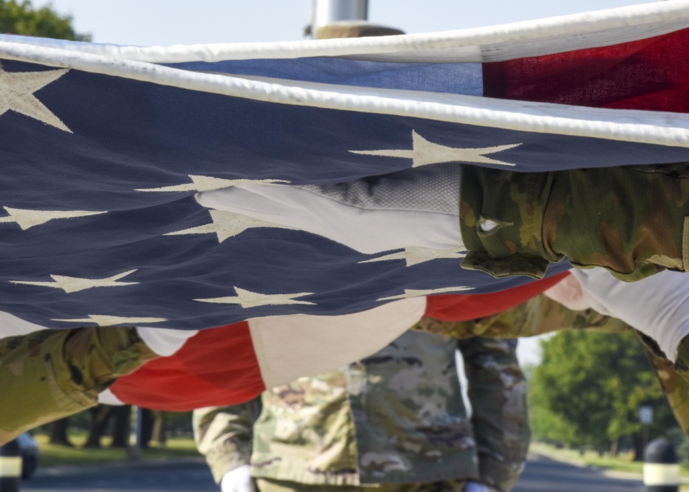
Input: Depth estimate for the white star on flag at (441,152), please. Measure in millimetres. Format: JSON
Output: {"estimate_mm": 1080}
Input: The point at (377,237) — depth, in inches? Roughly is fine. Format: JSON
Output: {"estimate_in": 47}
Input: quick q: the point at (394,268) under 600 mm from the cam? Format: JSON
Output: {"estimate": false}
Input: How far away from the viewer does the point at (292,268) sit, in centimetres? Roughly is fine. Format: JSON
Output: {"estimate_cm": 126}
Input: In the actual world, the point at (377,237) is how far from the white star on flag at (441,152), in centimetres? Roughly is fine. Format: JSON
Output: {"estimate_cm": 13}
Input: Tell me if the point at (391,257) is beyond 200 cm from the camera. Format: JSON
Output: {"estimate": false}
